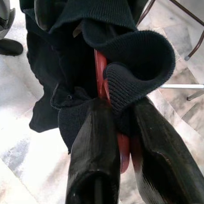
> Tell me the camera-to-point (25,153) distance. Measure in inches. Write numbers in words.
Thirty inches
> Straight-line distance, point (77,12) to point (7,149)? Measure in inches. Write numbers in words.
Thirty inches
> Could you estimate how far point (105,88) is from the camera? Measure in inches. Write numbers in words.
Three inches
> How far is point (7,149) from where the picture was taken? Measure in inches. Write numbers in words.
Twenty-eight inches
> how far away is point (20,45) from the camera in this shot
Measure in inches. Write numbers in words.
Twenty-eight inches
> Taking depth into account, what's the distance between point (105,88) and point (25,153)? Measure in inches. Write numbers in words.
Thirty-one inches
